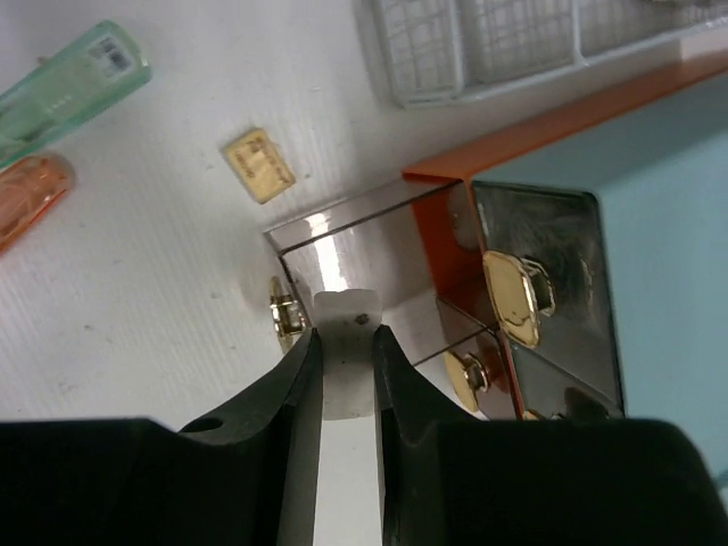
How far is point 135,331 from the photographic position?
0.773 feet

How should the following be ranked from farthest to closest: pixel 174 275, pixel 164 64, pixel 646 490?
pixel 174 275 → pixel 164 64 → pixel 646 490

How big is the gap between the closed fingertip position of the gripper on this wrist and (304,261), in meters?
0.115

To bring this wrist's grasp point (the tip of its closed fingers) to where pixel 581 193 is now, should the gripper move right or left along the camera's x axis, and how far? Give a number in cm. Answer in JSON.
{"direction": "right", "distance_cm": 6.9}

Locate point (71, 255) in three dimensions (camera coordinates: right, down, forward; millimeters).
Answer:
(-144, -10, 217)

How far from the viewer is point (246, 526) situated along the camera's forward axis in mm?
42

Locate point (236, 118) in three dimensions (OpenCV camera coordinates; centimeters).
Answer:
(-6.6, -8.0, 22.6)

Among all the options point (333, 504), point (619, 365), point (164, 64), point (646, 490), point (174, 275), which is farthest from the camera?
point (174, 275)

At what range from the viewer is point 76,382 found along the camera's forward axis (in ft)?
0.761

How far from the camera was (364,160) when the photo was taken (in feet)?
0.832

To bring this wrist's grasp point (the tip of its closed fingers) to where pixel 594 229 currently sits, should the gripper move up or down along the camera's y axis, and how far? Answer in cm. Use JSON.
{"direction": "up", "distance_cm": 3.3}

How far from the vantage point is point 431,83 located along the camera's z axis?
10.03 inches

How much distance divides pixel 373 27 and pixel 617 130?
0.442ft

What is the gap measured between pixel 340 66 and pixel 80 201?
0.146 meters

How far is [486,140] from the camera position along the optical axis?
0.844 feet

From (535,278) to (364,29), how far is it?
6.37 inches

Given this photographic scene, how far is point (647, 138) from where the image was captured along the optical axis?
15.6 centimetres

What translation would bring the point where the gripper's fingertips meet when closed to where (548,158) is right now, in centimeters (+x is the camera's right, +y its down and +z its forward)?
(7.7, -6.5, 2.6)

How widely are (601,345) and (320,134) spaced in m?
0.170

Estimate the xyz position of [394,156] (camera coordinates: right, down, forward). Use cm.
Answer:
(1.6, -6.9, 25.9)

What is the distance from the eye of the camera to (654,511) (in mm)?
30

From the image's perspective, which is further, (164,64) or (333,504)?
(164,64)

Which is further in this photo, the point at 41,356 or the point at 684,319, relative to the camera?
the point at 41,356

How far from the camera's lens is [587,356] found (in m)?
0.163

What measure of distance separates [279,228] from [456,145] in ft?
0.386

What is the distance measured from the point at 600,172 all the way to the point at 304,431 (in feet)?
0.406

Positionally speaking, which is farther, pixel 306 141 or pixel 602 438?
pixel 306 141
